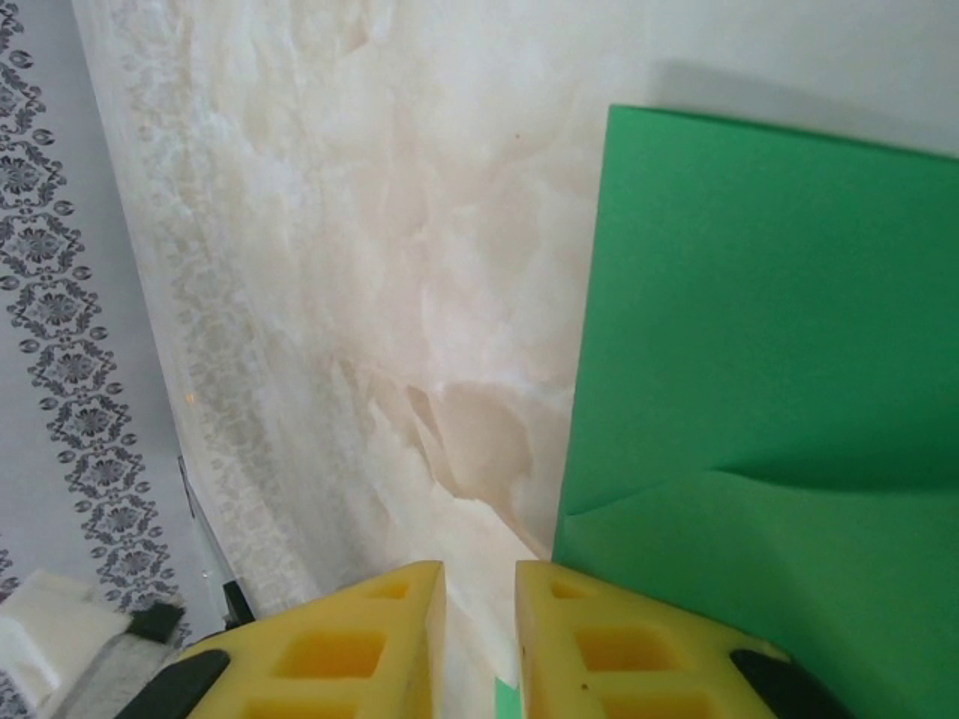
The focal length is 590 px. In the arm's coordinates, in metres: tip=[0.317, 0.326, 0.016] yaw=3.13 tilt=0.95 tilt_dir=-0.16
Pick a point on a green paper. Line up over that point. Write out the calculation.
Green paper: at (507, 697)
Where the gripper would land: (532, 564)
Offset right in the image ≈ -0.009 m
Offset up in the image ≈ -0.039 m
Image right, in the arm's axes = (cos(yaw), sin(yaw)) = (cos(3.13), sin(3.13)) = (-1.000, 0.012)
Image up, in the arm's axes = (-sin(yaw), cos(yaw)) = (-0.012, -1.000)
Move = offset right × image right + offset up × image up = -0.009 × (-1.000, 0.012) + (-0.039) × (-0.012, -1.000) = (0.009, 0.039) m
New position = tip + move = (0.317, 0.326) + (0.009, 0.039) = (0.326, 0.365) m
Length of the move = √(0.009² + 0.039²) = 0.040 m
Lined up before the move (within 0.02 m)? 0.040 ≥ 0.02, so no
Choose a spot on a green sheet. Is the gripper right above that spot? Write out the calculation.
Green sheet: at (760, 480)
Where the gripper would land: (532, 564)
Offset right in the image ≈ 0.037 m
Offset up in the image ≈ 0.033 m
Image right, in the arm's axes = (cos(yaw), sin(yaw)) = (cos(3.13), sin(3.13)) = (-1.000, 0.012)
Image up, in the arm's axes = (-sin(yaw), cos(yaw)) = (-0.012, -1.000)
Move = offset right × image right + offset up × image up = 0.037 × (-1.000, 0.012) + 0.033 × (-0.012, -1.000) = (-0.037, -0.033) m
New position = tip + move = (0.317, 0.326) + (-0.037, -0.033) = (0.280, 0.293) m
Length of the move = √((-0.037)² + (-0.033)²) = 0.050 m
Lined up (within 0.02 m)? 0.050 ≥ 0.02, so no
